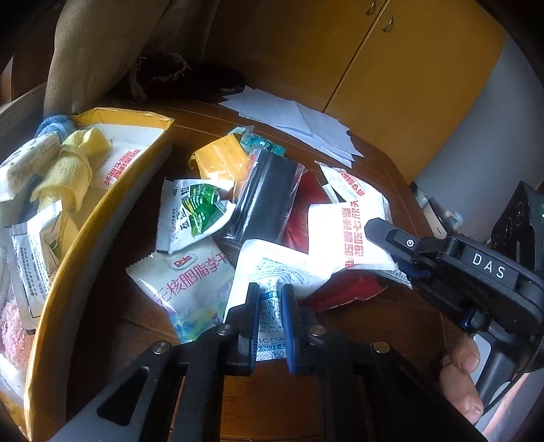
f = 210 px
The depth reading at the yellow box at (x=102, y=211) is 9.5 cm.
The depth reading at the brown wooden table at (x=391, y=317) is 18.5 cm.
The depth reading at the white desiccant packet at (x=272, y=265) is 12.9 cm.
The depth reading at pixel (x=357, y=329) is 16.3 cm.
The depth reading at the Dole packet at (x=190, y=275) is 12.0 cm.
